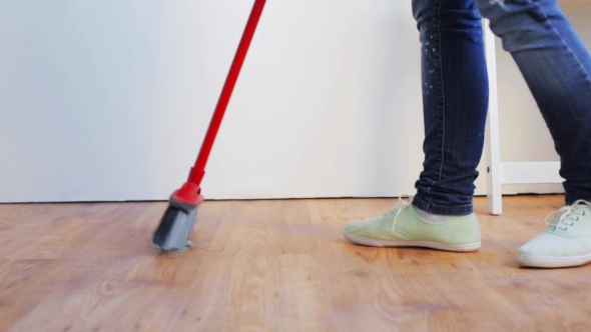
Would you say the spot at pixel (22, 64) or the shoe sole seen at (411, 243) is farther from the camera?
spot at pixel (22, 64)
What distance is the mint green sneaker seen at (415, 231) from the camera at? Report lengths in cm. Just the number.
177.4
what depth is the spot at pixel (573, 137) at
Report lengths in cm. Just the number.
158.6
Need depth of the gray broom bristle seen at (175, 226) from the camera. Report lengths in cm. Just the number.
172.1
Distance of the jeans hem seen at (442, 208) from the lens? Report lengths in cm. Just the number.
176.7
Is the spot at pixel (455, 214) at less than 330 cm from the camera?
Yes.
